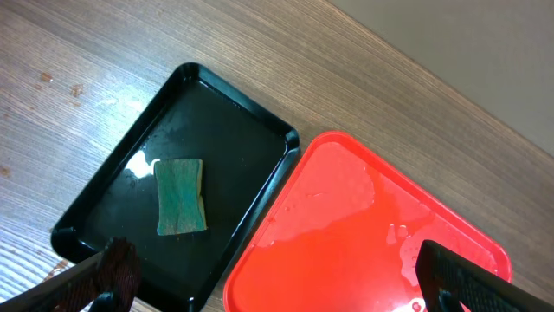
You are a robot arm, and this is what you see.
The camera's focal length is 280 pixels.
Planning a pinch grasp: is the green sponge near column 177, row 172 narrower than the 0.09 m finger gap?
Yes.
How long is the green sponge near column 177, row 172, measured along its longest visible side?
0.09 m.
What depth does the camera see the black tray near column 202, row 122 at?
0.39 m.
